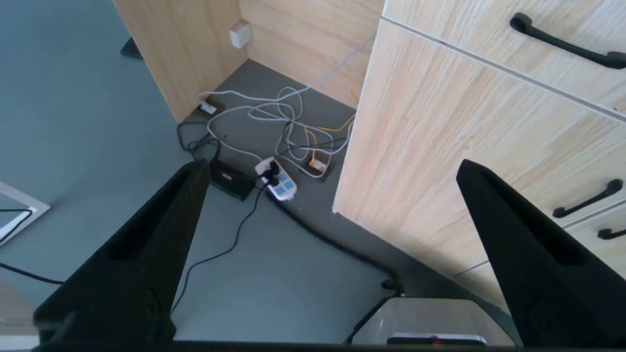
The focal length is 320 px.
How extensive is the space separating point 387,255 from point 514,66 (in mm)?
703

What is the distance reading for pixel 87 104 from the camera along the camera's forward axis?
118.3cm

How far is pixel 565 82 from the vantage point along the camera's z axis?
39.4 centimetres

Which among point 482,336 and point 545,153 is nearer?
point 545,153

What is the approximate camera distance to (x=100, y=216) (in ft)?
3.28

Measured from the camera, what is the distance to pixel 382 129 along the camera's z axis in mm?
621

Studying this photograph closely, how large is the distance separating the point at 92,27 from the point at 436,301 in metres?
1.64

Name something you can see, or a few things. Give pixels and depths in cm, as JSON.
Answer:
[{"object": "grey floor", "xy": [116, 127], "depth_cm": 114.5}]

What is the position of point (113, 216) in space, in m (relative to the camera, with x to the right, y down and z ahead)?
(-0.617, 0.112, 1.004)

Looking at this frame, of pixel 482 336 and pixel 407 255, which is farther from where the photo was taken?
pixel 407 255

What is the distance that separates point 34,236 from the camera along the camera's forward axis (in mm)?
961

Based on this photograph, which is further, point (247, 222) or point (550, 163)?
point (247, 222)

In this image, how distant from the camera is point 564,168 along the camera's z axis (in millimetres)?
483

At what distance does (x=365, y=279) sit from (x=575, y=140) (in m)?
0.67

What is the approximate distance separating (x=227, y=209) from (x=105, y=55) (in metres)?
0.85

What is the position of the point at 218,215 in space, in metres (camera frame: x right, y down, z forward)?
(-0.300, 0.112, 1.030)

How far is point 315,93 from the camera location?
124.4 cm

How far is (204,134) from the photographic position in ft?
3.76
